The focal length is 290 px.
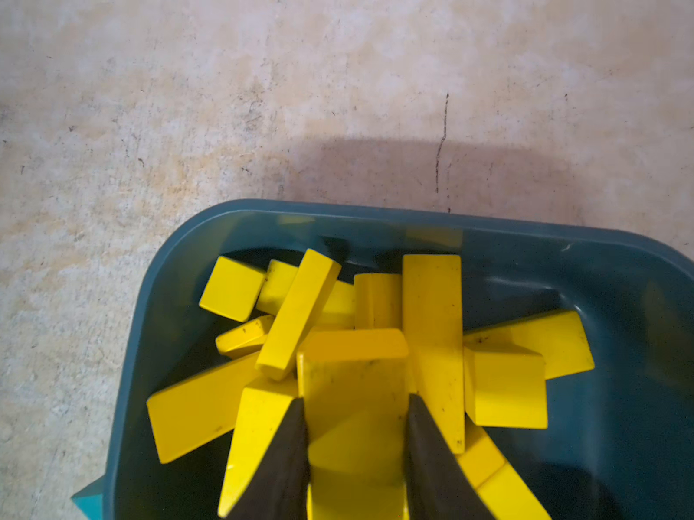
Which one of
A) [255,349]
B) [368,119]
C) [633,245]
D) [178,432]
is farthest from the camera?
[368,119]

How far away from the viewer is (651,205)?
17.3 cm

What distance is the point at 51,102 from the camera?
0.236 m

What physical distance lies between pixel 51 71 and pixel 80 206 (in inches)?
4.52

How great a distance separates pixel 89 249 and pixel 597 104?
14.31 inches

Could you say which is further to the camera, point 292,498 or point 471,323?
point 471,323

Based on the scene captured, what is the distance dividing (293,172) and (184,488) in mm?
181

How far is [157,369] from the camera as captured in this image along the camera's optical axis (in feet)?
0.468

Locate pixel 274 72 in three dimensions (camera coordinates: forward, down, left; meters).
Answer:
(0.216, -0.130, 0.053)

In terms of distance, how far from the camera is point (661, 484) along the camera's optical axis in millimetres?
126

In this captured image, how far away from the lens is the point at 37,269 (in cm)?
21.9

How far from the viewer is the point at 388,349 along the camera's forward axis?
8.2 cm

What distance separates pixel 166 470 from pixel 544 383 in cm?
18.3

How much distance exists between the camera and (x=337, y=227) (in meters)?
0.140

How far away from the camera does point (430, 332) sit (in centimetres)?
14.9

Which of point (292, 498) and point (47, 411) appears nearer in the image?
point (292, 498)

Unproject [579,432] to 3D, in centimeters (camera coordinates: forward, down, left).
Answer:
(16.1, 9.0, -13.0)

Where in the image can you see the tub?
(384, 216)
